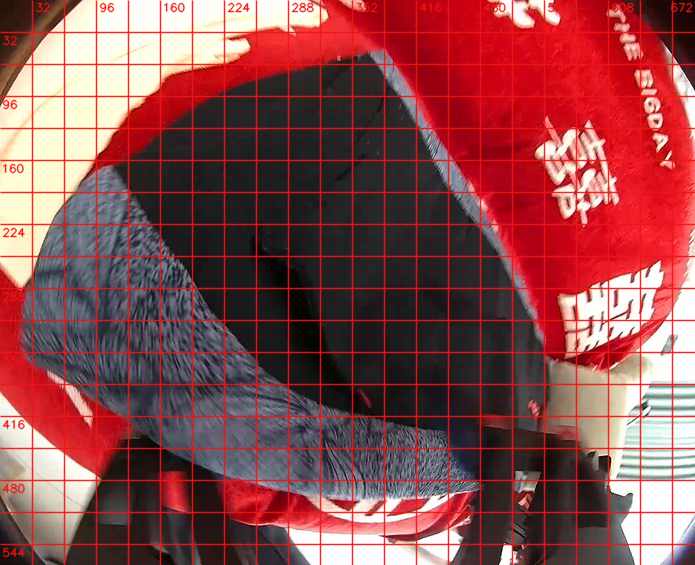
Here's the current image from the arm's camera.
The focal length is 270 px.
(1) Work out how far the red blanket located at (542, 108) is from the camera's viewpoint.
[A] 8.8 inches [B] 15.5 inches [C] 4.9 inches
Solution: [A]
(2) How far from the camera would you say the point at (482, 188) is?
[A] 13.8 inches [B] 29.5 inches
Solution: [A]
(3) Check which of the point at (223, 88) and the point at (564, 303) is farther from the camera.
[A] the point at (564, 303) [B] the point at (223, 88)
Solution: [A]
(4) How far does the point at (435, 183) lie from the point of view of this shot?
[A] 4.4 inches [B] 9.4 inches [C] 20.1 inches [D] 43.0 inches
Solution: [B]
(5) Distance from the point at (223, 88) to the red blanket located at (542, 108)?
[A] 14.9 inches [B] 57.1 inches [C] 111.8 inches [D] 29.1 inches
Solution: [A]
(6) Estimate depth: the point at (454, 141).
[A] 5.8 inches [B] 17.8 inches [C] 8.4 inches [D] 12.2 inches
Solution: [D]
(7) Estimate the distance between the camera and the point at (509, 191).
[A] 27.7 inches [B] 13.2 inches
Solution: [B]
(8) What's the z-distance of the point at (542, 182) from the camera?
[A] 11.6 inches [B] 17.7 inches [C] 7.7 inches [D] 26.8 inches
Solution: [A]
